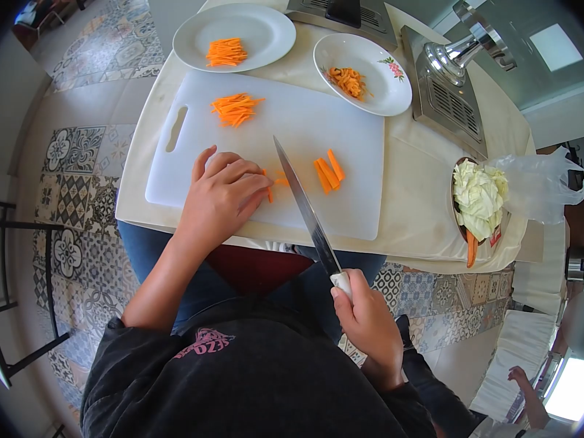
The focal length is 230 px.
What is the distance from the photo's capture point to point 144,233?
31.8cm

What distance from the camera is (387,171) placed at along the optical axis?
0.357 metres

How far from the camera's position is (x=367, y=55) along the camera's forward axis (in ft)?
1.190

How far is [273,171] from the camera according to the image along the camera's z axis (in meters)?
0.305

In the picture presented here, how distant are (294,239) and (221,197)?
4.72 inches

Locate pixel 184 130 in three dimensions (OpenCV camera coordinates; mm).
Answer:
(-155, -128, 280)

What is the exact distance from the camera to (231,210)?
23.6 cm

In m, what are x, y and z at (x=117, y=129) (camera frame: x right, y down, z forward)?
(-0.971, -0.507, 0.898)

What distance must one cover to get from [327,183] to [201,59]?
11.83 inches

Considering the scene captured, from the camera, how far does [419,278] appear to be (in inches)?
47.12

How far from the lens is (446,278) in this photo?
125.9 centimetres

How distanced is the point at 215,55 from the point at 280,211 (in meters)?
0.284

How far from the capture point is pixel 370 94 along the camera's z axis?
13.95 inches

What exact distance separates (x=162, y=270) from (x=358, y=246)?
0.954 ft

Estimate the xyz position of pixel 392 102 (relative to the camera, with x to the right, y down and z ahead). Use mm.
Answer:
(186, -218, 349)

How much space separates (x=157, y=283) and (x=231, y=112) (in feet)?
0.828

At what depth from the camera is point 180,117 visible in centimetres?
28.2
